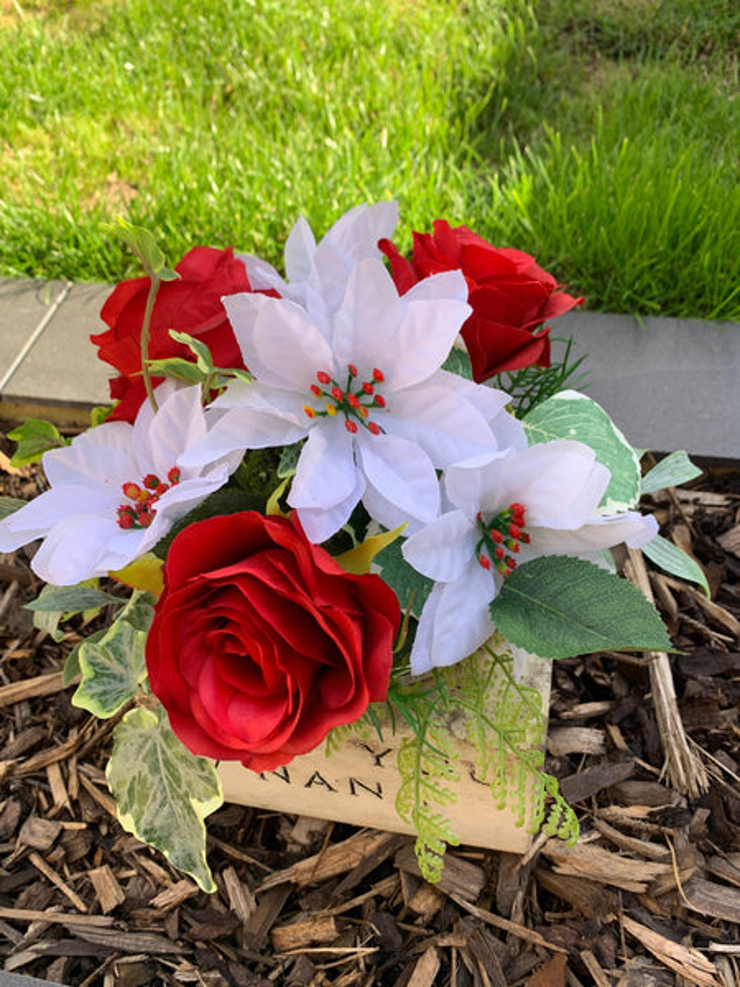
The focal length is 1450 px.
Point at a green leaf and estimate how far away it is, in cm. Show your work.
Position in the image: (574, 611)
Edges: (497, 597), (665, 627)
Size in the image = √((665 − 497)² + (627 − 597)²) = 171 px
True size ≈ 7.2 cm
Depth = focal length × true size ÷ size in the image = 1450 × 7.2 ÷ 171 = 61.1 cm
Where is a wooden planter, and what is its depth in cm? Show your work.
Position in the image: (377, 783)
Edges: (226, 790), (545, 714)
Size in the image = √((545 − 226)² + (790 − 714)²) = 328 px
True size ≈ 18.0 cm
Depth = focal length × true size ÷ size in the image = 1450 × 18.0 ÷ 328 = 79.6 cm
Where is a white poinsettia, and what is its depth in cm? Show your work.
Position in the image: (357, 397)
Edges: (232, 384), (502, 410)
Size in the image = √((502 − 232)² + (410 − 384)²) = 271 px
True size ≈ 11.5 cm
Depth = focal length × true size ÷ size in the image = 1450 × 11.5 ÷ 271 = 61.5 cm
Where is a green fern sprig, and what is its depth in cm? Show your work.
Position in the image: (512, 744)
Edges: (474, 655), (550, 834)
Size in the image = √((550 − 474)² + (834 − 655)²) = 194 px
True size ≈ 9.8 cm
Depth = focal length × true size ÷ size in the image = 1450 × 9.8 ÷ 194 = 73.2 cm
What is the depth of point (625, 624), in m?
0.599
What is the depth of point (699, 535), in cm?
102.0
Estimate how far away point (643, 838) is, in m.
0.864
